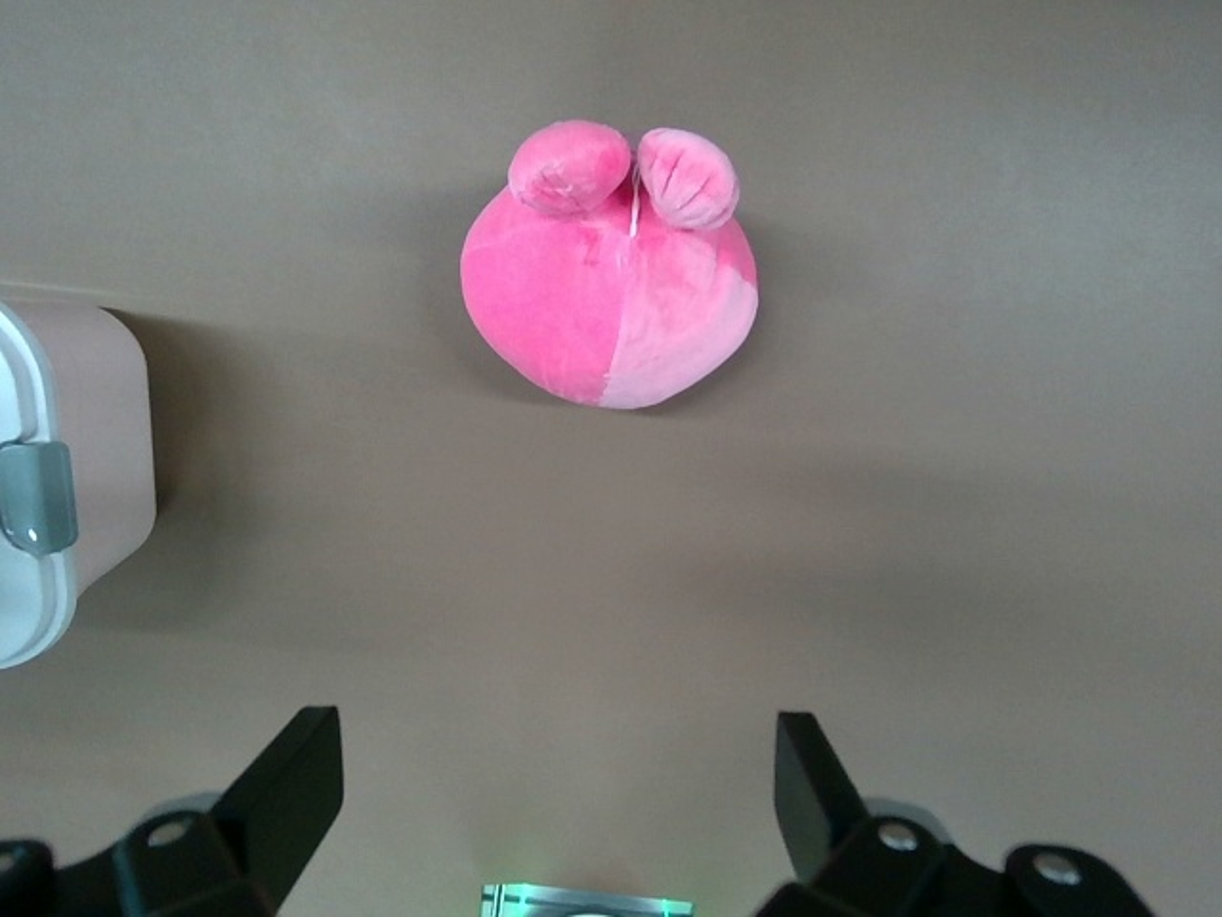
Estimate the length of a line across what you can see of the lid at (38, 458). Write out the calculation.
True span ≈ 18.8 cm
Edges: (38, 344), (38, 654)
Apparent span = 654 - 344 = 310 px
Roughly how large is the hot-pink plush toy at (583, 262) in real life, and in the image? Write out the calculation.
True span ≈ 17.8 cm
Edges: (462, 252), (755, 278)
Apparent span = √((755 - 462)² + (278 - 252)²) = 294 px
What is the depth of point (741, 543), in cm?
58.3
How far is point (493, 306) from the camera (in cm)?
44.2
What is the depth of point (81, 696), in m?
0.617
